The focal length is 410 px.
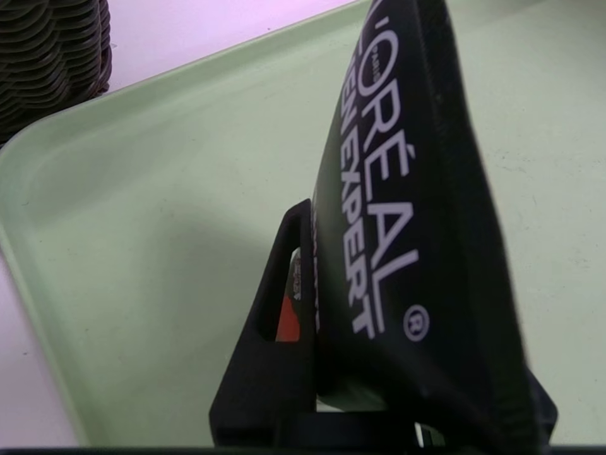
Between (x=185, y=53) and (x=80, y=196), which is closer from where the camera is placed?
(x=80, y=196)

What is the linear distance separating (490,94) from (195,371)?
0.662ft

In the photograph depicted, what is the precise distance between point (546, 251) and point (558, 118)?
0.272 feet

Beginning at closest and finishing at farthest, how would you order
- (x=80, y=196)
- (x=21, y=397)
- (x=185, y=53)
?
1. (x=21, y=397)
2. (x=80, y=196)
3. (x=185, y=53)

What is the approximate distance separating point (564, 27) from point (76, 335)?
1.024 feet

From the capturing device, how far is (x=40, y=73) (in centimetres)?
15.5

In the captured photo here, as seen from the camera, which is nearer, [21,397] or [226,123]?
[21,397]

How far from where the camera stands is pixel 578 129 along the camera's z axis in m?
0.21

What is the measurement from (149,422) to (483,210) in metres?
0.14

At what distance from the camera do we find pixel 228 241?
0.568 feet

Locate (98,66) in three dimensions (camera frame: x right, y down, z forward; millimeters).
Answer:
(-88, -69, 178)

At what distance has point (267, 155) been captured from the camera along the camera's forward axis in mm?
193

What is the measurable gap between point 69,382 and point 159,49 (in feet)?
0.55

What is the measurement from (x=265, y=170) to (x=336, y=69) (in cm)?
7.5

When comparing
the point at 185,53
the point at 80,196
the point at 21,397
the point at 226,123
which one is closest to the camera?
the point at 21,397

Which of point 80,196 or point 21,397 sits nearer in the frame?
point 21,397

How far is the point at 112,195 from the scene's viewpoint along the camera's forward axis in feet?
0.59

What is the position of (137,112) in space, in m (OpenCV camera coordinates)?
(-0.079, -0.055, 0.196)

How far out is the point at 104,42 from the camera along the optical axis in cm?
17.4

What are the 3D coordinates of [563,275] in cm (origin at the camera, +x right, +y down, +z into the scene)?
(11.5, 2.1, 17.5)

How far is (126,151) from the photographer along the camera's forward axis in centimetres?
18.9

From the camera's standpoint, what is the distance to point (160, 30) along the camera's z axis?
0.23 m

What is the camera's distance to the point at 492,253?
48 millimetres
